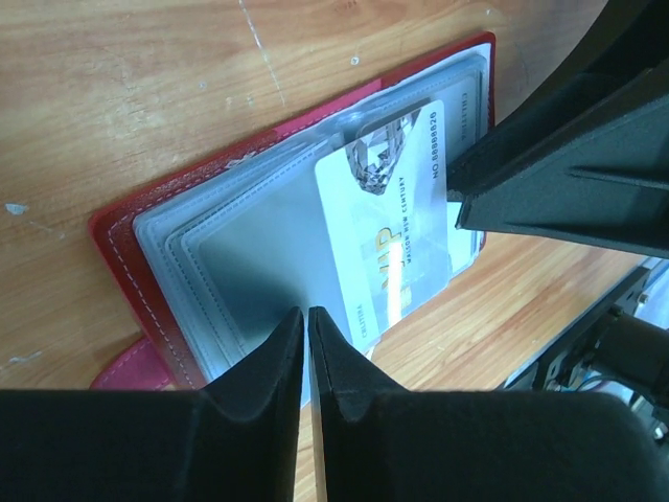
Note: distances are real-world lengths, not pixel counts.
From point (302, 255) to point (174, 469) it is 4 in.
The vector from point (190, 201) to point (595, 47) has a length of 6 in.
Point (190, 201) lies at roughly 5 in from the camera.
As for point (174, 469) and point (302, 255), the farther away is point (302, 255).
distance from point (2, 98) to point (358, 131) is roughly 4 in
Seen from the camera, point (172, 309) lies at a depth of 5 in.
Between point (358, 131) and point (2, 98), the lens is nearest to point (2, 98).
